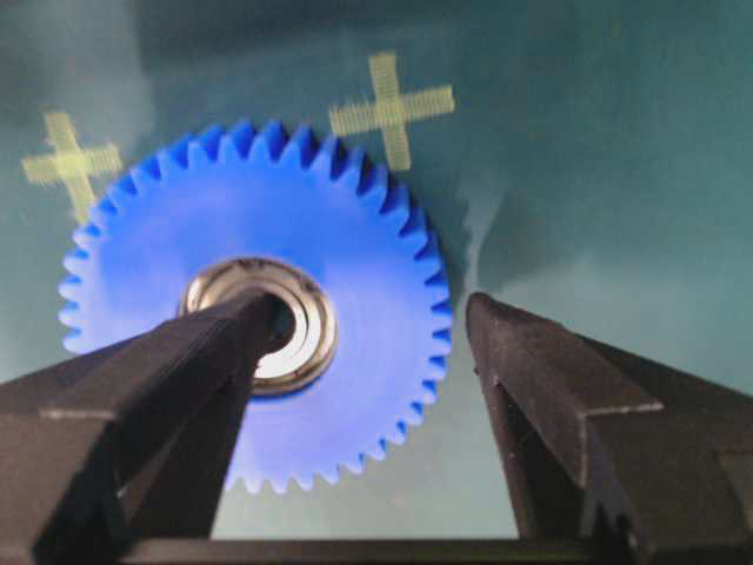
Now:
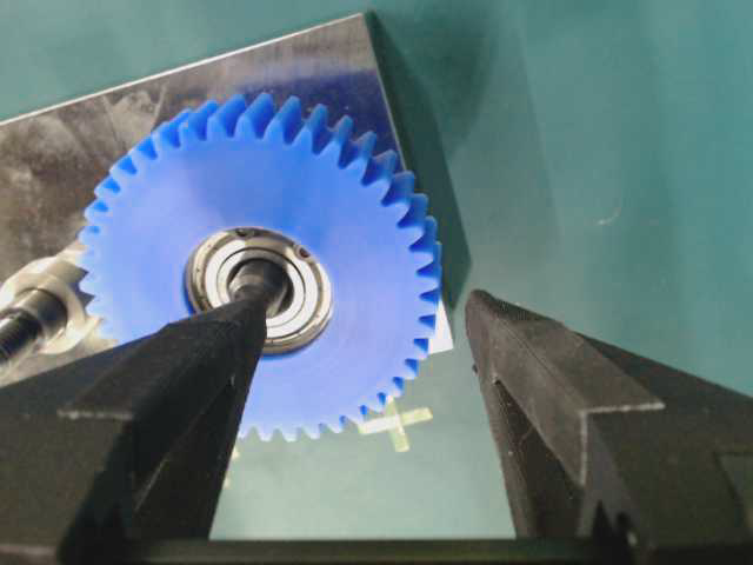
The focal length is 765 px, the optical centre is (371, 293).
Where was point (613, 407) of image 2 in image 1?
on the gripper
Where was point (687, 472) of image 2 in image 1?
on the gripper
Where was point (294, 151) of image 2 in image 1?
moved
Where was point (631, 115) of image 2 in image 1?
out of view
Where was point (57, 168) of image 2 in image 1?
out of view
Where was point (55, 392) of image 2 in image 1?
on the gripper
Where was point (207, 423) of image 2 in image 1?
on the gripper
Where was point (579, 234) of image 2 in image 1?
out of view
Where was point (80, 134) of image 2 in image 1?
out of view
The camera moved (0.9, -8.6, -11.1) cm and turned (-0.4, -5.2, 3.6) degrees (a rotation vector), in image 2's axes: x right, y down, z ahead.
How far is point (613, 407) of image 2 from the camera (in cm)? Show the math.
Same point in image 1: it moves with the camera, so can't triangulate
Estimated depth ≈ 9.1 cm
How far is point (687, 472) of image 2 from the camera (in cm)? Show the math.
Same point in image 1: it moves with the camera, so can't triangulate
Estimated depth ≈ 7.8 cm
